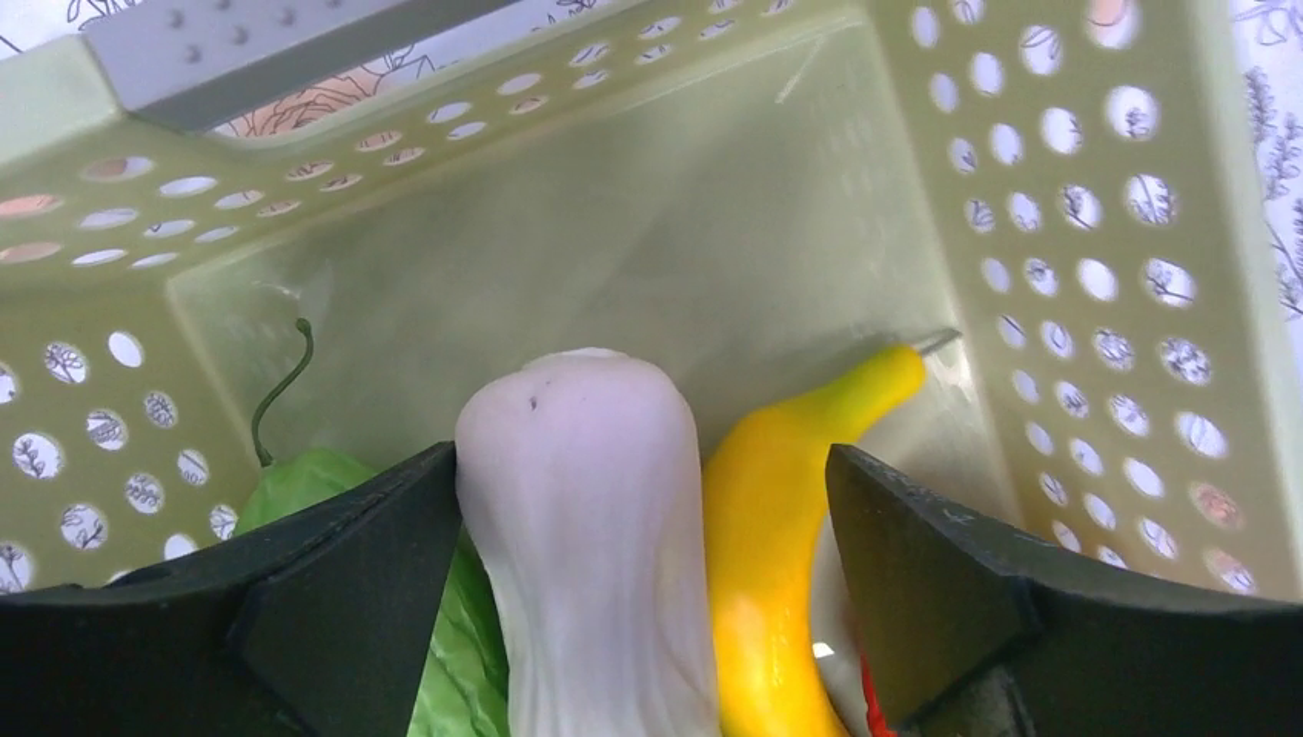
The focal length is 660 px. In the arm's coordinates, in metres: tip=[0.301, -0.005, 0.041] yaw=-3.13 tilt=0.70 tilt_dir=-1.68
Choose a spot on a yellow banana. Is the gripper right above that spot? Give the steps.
Yellow banana: pixel (762, 484)
Spot straight below the gripper: (645, 458)
Gap right in the picture ≈ 0.028 m
Gap up in the picture ≈ -0.008 m
Picture right, in the arm's axes = (cos(yaw), sin(yaw)) = (cos(-3.13), sin(-3.13)) = (-1.000, -0.012)
Picture up, in the arm's axes = (-sin(yaw), cos(yaw)) = (0.012, -1.000)
Move = gap right × picture right + gap up × picture up = 0.028 × (-1.000, -0.012) + (-0.008) × (0.012, -1.000) = (-0.028, 0.008) m
Goal = tip + move = (0.301, -0.005) + (-0.028, 0.008) = (0.273, 0.003) m
Distance to move = √((-0.028)² + 0.008²) = 0.029 m
Lined up (within 0.02 m)? 0.029 ≥ 0.02, so no
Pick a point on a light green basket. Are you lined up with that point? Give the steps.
Light green basket: pixel (730, 188)
Spot straight below the gripper: (645, 458)
Gap right in the picture ≈ 0.025 m
Gap up in the picture ≈ 0.062 m
Picture right, in the arm's axes = (cos(yaw), sin(yaw)) = (cos(-3.13), sin(-3.13)) = (-1.000, -0.012)
Picture up, in the arm's axes = (-sin(yaw), cos(yaw)) = (0.012, -1.000)
Move = gap right × picture right + gap up × picture up = 0.025 × (-1.000, -0.012) + 0.062 × (0.012, -1.000) = (-0.024, -0.062) m
Goal = tip + move = (0.301, -0.005) + (-0.024, -0.062) = (0.277, -0.067) m
Distance to move = √((-0.024)² + (-0.062)²) = 0.066 m
Lined up (within 0.02 m)? 0.066 ≥ 0.02, so no
